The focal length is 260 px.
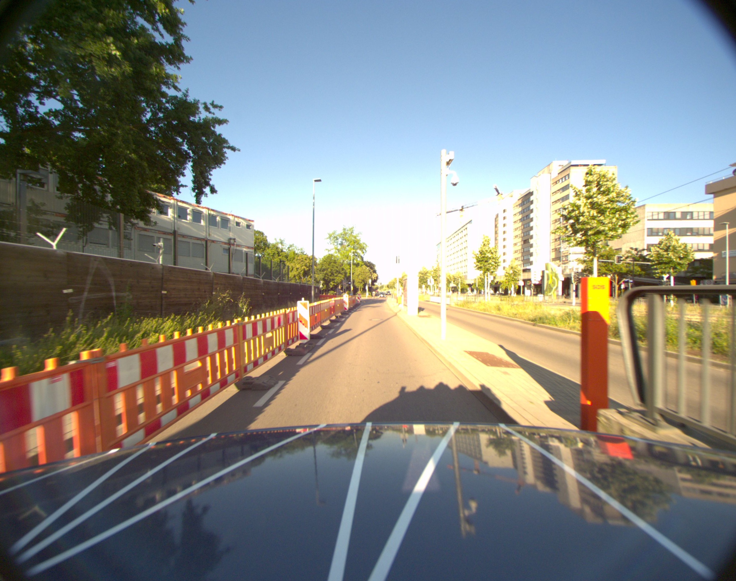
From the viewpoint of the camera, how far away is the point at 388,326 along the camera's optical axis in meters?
11.5

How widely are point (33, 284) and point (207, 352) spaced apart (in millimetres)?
4465

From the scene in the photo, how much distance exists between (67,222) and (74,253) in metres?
3.16

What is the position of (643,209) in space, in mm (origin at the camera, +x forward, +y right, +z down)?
(57838, 61245, -18740)

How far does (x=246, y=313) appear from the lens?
11634 millimetres

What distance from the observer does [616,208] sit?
31.0ft

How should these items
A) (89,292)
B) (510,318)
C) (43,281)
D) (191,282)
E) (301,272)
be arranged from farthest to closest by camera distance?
(301,272)
(510,318)
(191,282)
(89,292)
(43,281)

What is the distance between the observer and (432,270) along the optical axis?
40287 mm

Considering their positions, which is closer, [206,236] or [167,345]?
[167,345]

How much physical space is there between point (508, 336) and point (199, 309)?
35.4 ft

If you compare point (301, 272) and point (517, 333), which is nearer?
point (517, 333)

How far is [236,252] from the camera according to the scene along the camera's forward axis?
24881 mm

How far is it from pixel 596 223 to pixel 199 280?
14514 mm

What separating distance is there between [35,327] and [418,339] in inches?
335

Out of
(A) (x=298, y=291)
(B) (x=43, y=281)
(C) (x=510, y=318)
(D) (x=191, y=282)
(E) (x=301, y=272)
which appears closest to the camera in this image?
(B) (x=43, y=281)

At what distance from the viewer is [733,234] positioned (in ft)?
101

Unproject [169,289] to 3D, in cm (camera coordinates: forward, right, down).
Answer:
(807, -624, -13)

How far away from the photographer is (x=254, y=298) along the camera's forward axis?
13957mm

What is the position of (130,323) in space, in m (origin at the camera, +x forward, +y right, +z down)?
(6.76, -6.26, 0.78)

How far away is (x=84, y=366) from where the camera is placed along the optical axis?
4523mm

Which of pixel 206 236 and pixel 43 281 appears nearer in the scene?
pixel 43 281

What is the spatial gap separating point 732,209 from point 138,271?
55.6m

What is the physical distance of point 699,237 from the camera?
187ft
